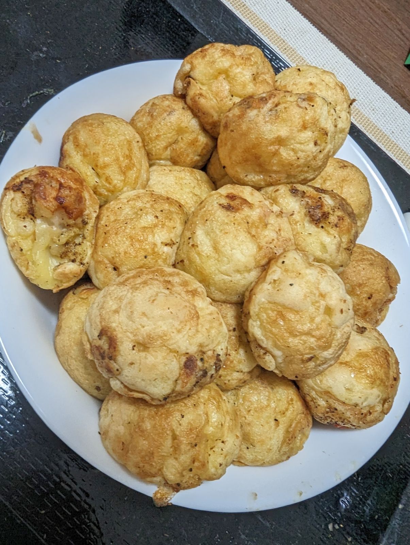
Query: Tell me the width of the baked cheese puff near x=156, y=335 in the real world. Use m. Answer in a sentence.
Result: The baked cheese puff near x=156, y=335 is approximately 0.065 m in width.
